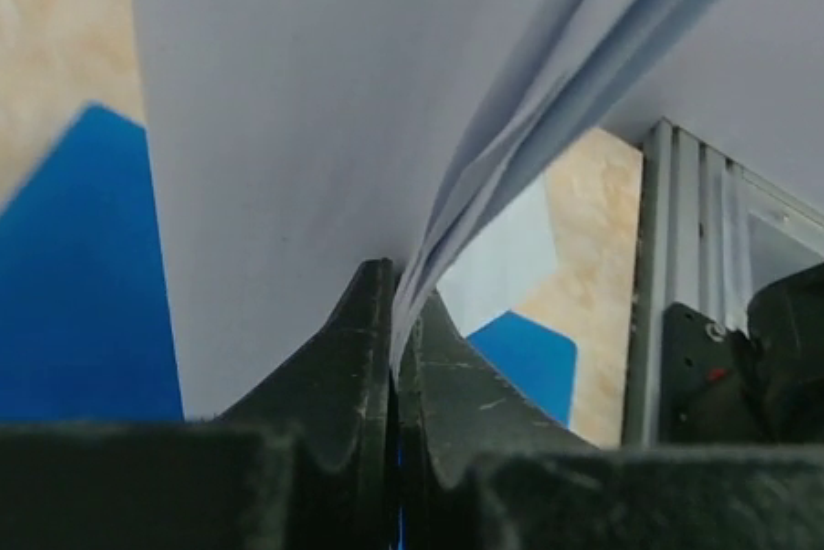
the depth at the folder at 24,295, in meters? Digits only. 0.370
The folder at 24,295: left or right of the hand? left
